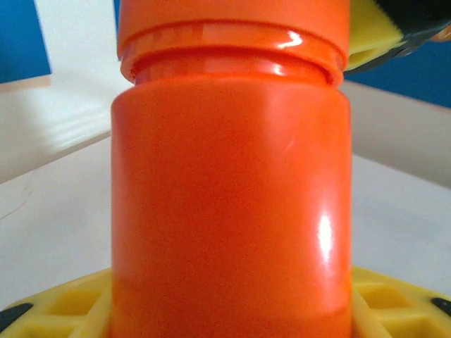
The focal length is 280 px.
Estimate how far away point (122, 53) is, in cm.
6.1
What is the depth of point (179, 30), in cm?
5.2
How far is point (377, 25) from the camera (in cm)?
8.4
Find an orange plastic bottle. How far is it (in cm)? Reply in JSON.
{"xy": [230, 144], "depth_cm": 4.9}
